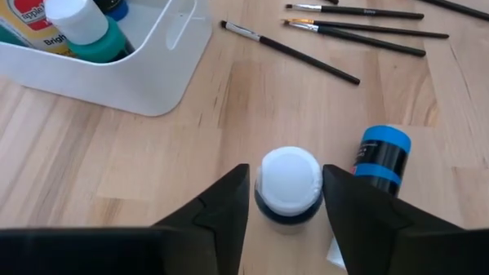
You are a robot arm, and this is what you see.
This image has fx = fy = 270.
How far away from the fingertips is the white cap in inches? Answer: 0.3
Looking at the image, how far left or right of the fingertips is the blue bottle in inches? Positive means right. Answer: 2.7
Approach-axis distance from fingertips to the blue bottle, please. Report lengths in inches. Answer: 2.5
